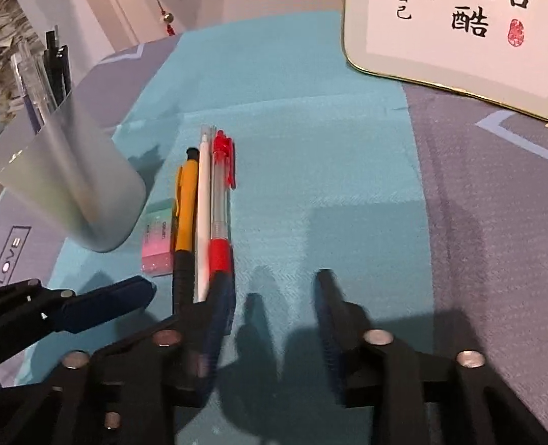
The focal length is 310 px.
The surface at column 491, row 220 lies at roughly 5.7 inches from the camera.
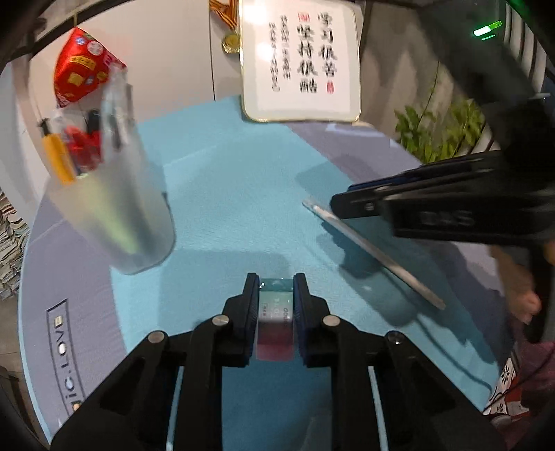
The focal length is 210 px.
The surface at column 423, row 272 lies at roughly 6.0 inches from the camera.
